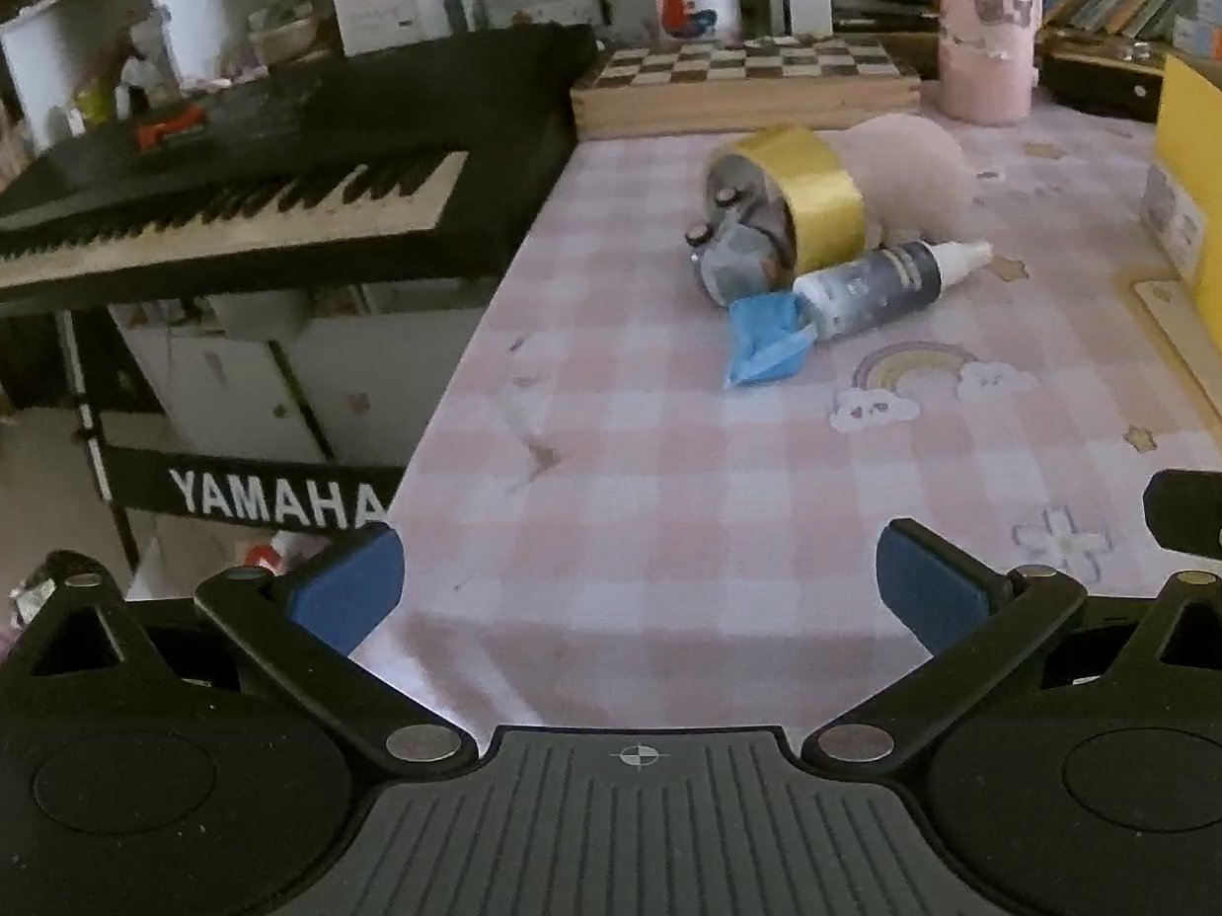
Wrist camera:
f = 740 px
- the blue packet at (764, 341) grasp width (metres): 0.038
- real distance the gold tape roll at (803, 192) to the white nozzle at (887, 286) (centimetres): 6.0
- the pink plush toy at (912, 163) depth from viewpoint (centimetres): 37.1
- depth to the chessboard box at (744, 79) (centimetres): 56.1
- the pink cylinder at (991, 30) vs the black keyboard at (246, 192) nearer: pink cylinder
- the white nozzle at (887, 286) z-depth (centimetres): 33.9
